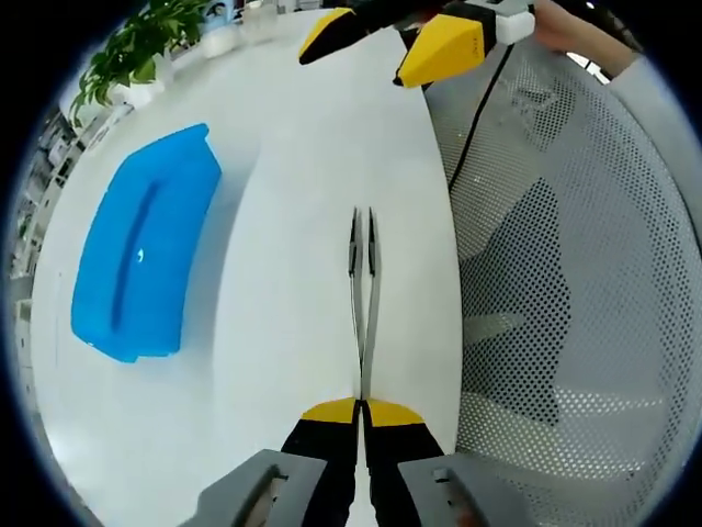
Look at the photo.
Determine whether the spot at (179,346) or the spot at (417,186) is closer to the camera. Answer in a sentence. Of the spot at (179,346) and the spot at (417,186), the lower depth value goes to the spot at (179,346).
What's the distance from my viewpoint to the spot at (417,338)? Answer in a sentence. The distance from the camera to the spot at (417,338) is 13.5 cm.
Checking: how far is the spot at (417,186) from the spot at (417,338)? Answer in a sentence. The spot at (417,338) lies at a distance from the spot at (417,186) of about 11.2 cm.
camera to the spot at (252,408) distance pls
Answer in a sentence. Along the camera's viewing axis, the spot at (252,408) is 11.7 cm out.
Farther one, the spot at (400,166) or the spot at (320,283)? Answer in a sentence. Depth comparison of the spot at (400,166) and the spot at (320,283): the farther is the spot at (400,166).
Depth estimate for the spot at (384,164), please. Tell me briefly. The spot at (384,164) is at a depth of 16.6 cm.
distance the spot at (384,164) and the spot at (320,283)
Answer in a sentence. As the crow flies, the spot at (384,164) to the spot at (320,283) is 10.8 cm.
